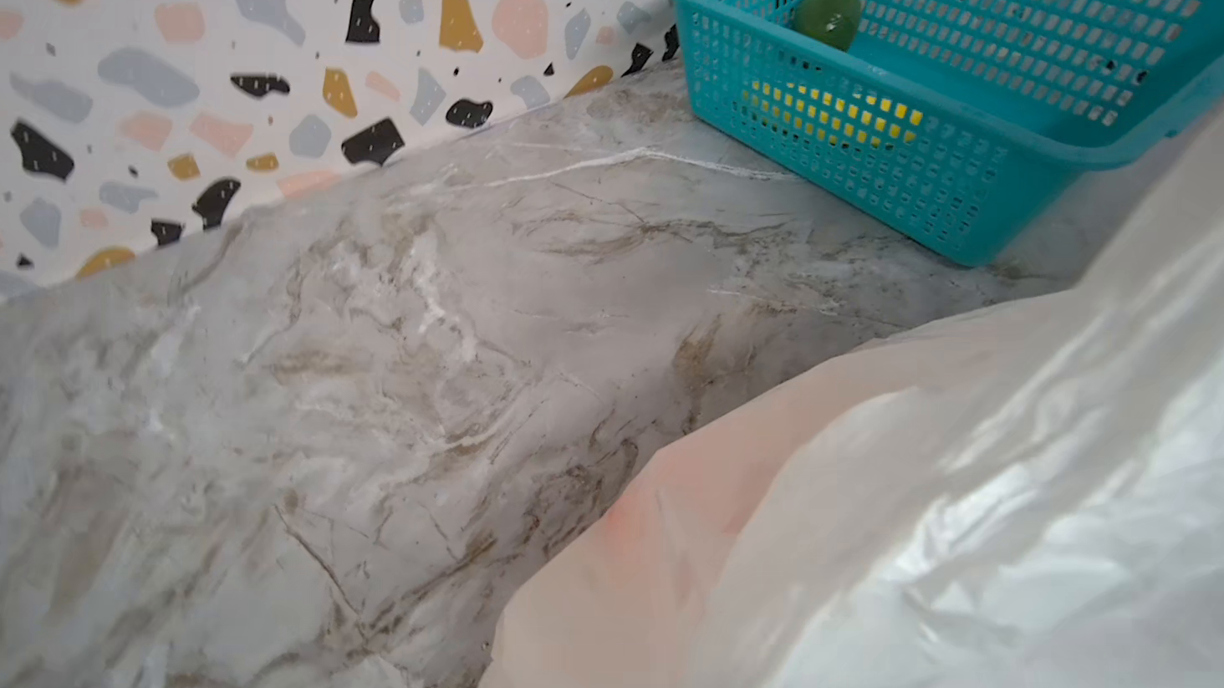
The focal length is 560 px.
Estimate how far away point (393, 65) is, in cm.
50.6
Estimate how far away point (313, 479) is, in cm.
35.0
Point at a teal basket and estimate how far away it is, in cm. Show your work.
Location: (896, 155)
Opposite edges: (678, 20), (1176, 134)
Apparent size = sqrt((1176 - 678)^2 + (134 - 20)^2) = 511 px
Physical size: about 31.7 cm
Depth = focal length * physical size / apparent size = 560 * 31.7 / 511 = 34.7 cm
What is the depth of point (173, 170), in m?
0.48
